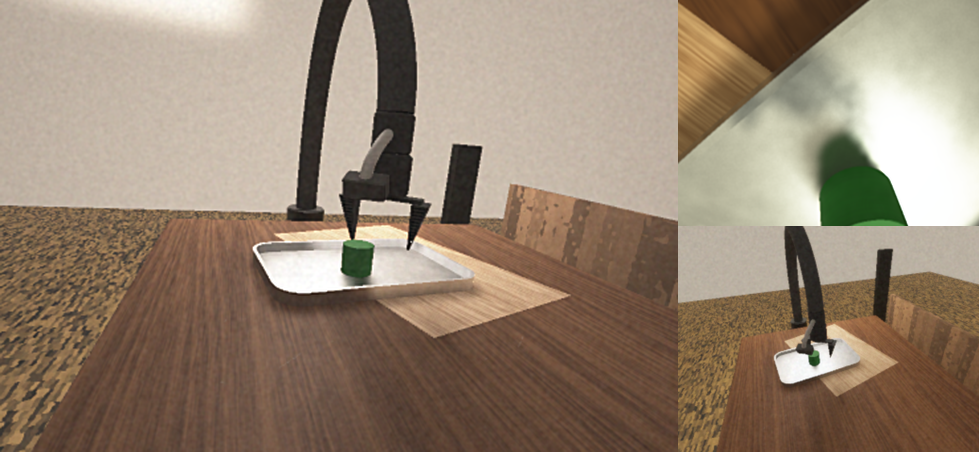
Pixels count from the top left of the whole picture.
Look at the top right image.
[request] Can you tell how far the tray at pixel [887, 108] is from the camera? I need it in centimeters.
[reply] About 14.9 cm.
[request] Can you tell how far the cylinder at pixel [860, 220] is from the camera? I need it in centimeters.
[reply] About 12.4 cm.
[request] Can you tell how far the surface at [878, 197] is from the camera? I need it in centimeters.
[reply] About 13.8 cm.
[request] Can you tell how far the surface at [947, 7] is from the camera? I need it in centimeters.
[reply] About 12.9 cm.
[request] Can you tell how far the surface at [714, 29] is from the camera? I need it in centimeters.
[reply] About 12.8 cm.
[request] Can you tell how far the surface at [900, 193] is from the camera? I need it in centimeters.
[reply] About 17.5 cm.
